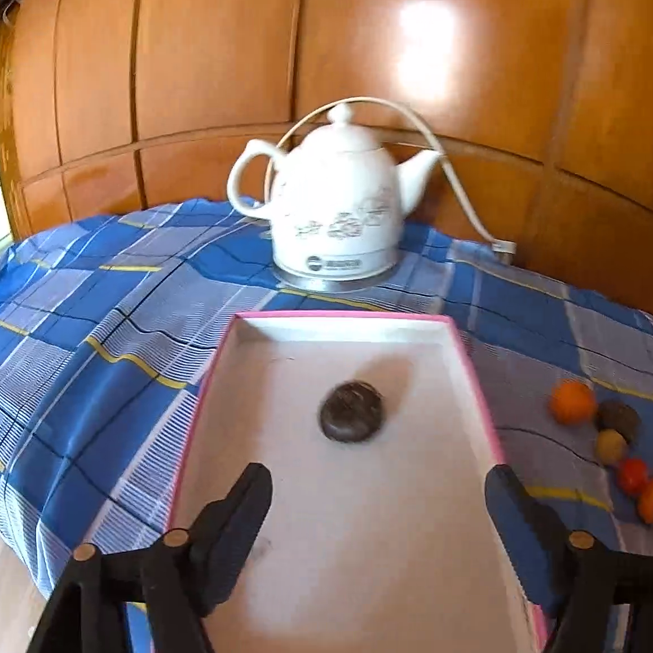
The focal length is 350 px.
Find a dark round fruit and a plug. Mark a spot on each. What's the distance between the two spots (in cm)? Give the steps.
Dark round fruit: pixel (351, 411), depth ≈ 21.9 cm
Plug: pixel (502, 250), depth ≈ 45.9 cm
Gap across the image ≈ 28.5 cm
Depth gap = 45.9 - 21.9 = 24.0 cm
Straight-line distance = √(gap across the image² + depth gap²) = √(28.5² + 24.0²) = 37.3 cm
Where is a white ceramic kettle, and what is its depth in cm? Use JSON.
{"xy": [334, 207], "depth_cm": 30.4}
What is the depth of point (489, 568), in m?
0.173
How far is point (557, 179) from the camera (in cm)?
39.0
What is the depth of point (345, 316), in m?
0.289
